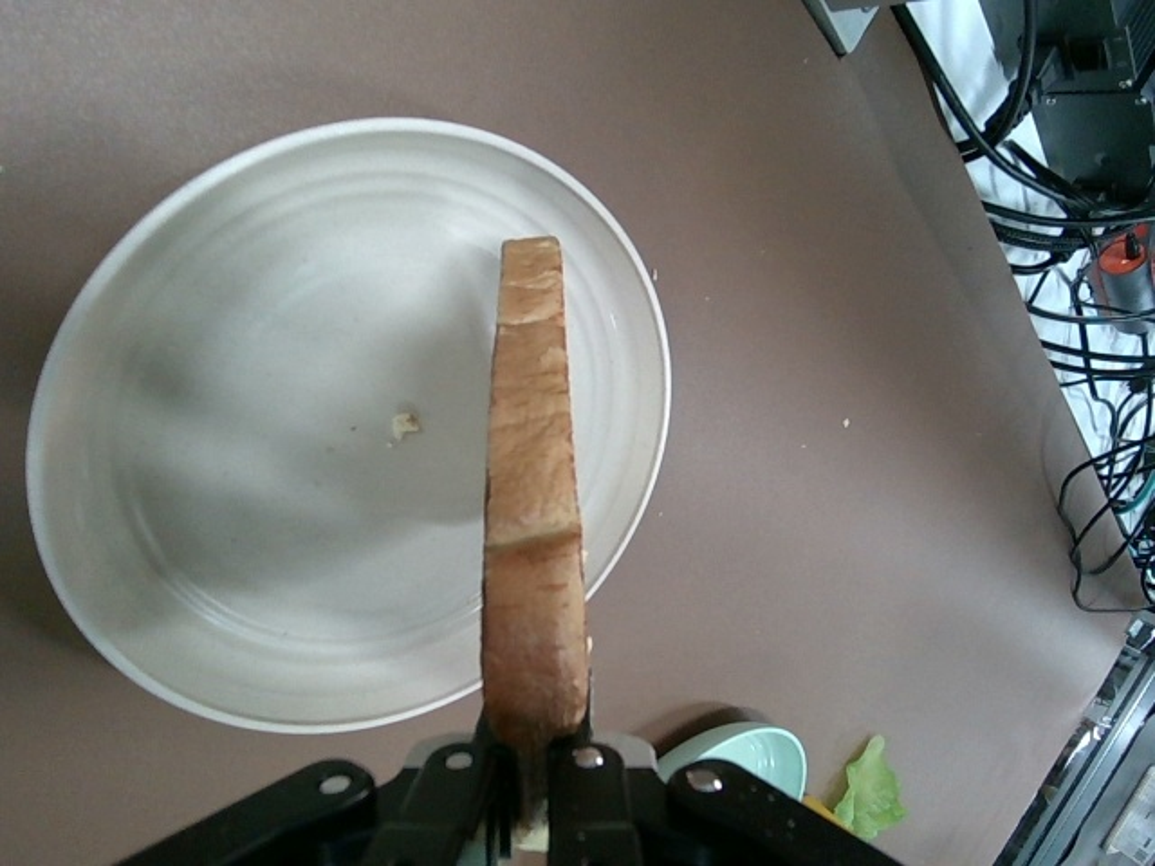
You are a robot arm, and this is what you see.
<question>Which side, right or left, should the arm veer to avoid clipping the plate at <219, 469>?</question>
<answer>Right</answer>
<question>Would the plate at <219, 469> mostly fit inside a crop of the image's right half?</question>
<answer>No</answer>
